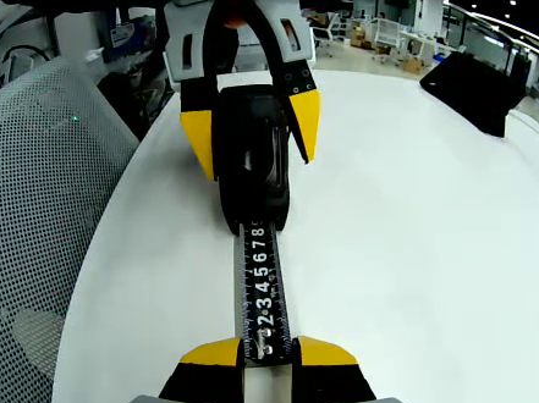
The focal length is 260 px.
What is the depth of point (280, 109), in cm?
15.4
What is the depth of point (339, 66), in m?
2.54
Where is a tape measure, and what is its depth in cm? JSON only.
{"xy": [264, 315], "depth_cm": 12.5}
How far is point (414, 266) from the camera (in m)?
0.15
